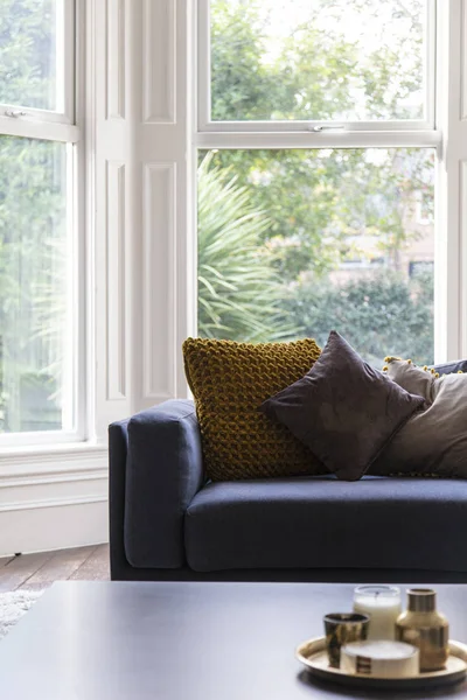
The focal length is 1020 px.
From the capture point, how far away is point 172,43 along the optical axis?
4.77 m

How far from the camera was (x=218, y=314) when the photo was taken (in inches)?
197

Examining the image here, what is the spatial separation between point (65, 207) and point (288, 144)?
1.11 meters

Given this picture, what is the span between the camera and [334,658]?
1465 mm

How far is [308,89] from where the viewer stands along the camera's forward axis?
497cm

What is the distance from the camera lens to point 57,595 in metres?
1.91

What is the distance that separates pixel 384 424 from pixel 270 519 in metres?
0.57

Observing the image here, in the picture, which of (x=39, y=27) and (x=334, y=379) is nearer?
(x=334, y=379)

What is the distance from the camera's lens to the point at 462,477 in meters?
3.09

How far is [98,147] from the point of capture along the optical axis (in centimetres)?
467

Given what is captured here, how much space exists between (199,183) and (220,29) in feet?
2.45

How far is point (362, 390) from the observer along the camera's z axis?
315 cm

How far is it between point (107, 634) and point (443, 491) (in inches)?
53.5

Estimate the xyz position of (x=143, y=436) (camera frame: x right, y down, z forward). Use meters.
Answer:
(-0.24, 0.24, 2.77)

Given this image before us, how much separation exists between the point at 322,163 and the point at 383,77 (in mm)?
513

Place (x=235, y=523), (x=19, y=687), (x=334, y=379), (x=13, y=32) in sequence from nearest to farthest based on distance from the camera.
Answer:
(x=19, y=687), (x=235, y=523), (x=334, y=379), (x=13, y=32)

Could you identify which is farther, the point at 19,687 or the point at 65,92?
the point at 65,92

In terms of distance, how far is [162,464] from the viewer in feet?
9.03

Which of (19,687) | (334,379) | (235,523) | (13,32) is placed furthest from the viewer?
(13,32)

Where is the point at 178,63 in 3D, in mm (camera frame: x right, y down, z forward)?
(-259, -1337, 4777)

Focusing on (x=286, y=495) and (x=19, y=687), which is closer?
(x=19, y=687)

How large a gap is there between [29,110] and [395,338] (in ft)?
6.68

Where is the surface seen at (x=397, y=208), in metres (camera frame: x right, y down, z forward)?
(0.80, -0.69, 5.02)
